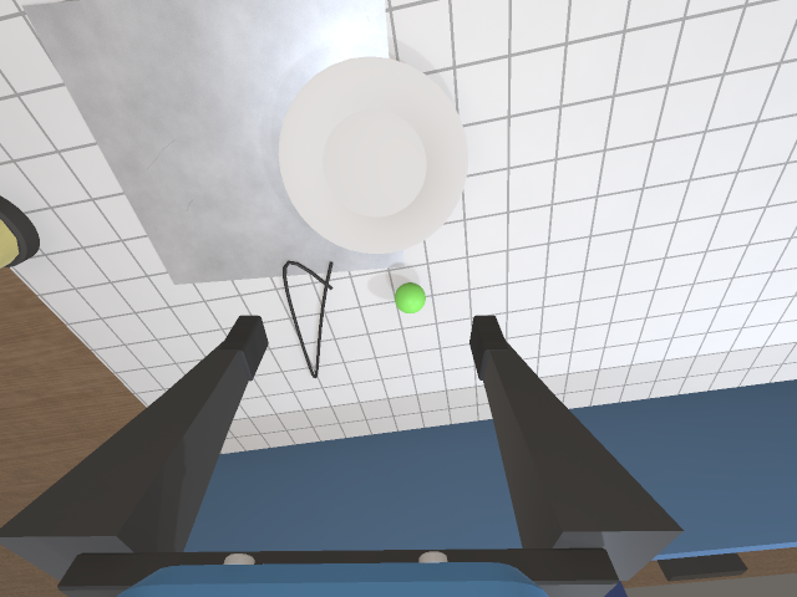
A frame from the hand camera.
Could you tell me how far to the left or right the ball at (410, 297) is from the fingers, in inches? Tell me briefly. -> Just about 1.1 inches right.
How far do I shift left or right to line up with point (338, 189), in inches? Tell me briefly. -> From here, 2.0 inches left.
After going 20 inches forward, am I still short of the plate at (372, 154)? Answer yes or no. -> no
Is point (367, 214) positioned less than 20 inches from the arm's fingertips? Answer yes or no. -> yes
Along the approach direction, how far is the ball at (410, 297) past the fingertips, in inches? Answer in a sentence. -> The ball at (410, 297) is 9.3 inches ahead.
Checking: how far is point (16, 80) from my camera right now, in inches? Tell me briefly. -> 12.1 inches or so.
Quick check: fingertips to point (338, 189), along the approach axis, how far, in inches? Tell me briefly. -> Point (338, 189): 10.4 inches.
